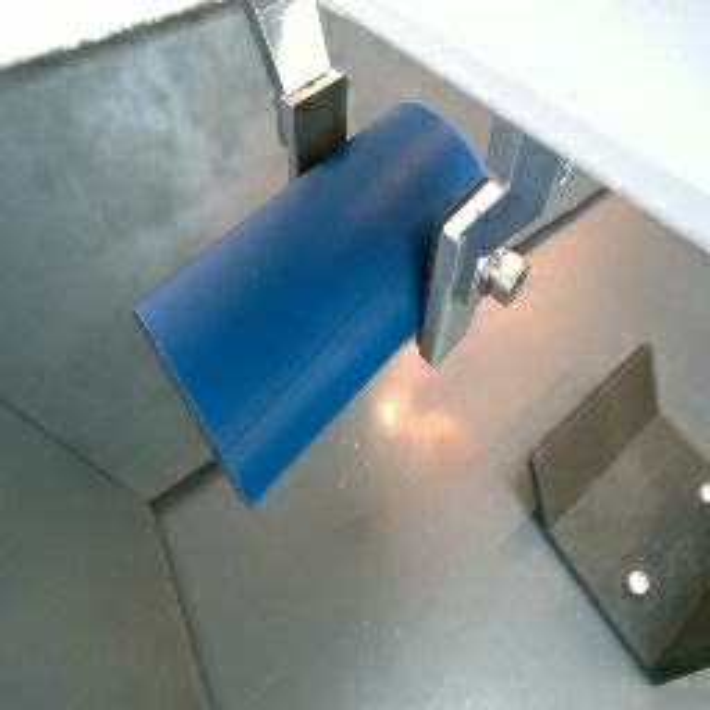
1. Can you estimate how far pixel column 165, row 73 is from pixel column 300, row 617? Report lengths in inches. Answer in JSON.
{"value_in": 10.3}
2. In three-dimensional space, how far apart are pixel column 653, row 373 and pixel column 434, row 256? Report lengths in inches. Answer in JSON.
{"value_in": 10.3}
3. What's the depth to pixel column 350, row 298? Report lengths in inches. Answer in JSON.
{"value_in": 4.9}
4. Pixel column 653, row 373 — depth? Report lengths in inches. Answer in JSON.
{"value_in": 11.9}
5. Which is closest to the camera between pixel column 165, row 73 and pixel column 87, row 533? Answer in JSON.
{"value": "pixel column 87, row 533"}
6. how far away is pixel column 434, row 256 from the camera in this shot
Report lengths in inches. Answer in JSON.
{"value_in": 4.9}
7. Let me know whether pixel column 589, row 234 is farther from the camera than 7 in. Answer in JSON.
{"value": true}
